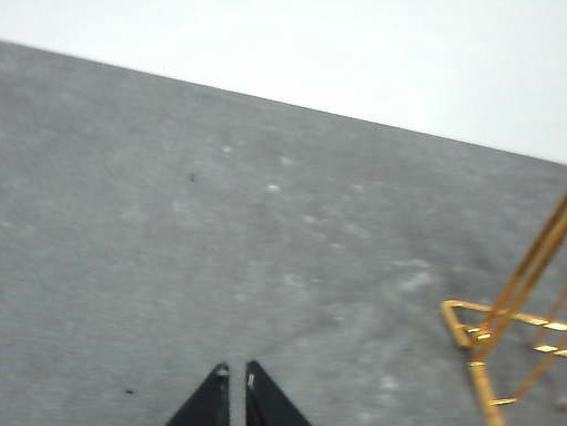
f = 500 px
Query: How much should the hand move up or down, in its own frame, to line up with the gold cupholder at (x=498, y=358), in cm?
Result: down: 11.5 cm
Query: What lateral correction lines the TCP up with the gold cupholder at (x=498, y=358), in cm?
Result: right: 17.6 cm
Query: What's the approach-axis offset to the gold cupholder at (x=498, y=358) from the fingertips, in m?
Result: 0.195 m
